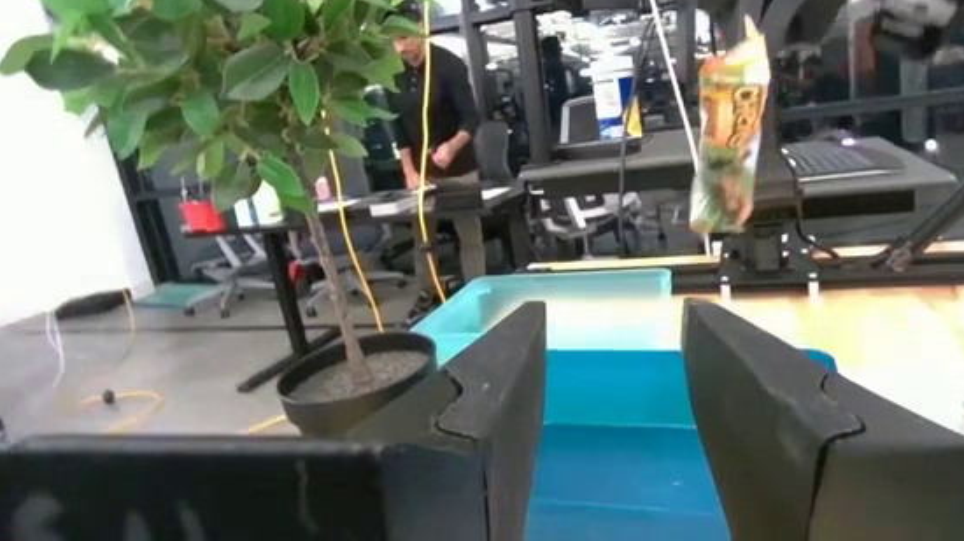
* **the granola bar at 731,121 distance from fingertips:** 6.4 inches
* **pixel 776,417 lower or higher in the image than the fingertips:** lower
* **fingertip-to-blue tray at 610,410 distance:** 16.0 inches
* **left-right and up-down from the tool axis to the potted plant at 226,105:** left 7.8 inches / up 0.6 inches
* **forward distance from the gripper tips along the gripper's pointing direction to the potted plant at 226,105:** 8.7 inches
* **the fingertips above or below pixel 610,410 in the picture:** above
